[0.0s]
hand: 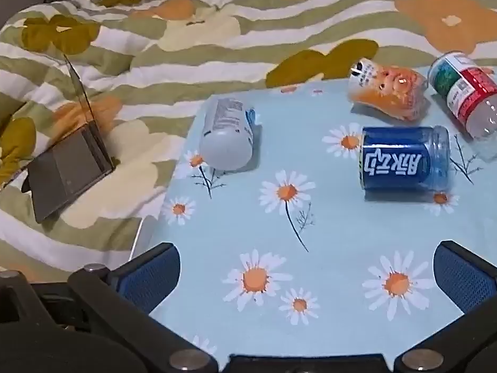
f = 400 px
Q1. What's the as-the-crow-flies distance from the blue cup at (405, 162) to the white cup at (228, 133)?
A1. 19 centimetres

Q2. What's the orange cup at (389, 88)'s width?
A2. 6 centimetres

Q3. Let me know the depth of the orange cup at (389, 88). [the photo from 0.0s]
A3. 43 centimetres

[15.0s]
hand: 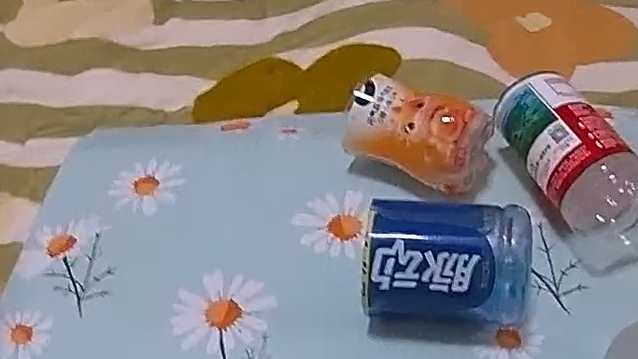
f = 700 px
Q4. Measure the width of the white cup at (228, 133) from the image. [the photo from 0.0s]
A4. 6 centimetres

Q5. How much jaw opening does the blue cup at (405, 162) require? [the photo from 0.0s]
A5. 9 centimetres

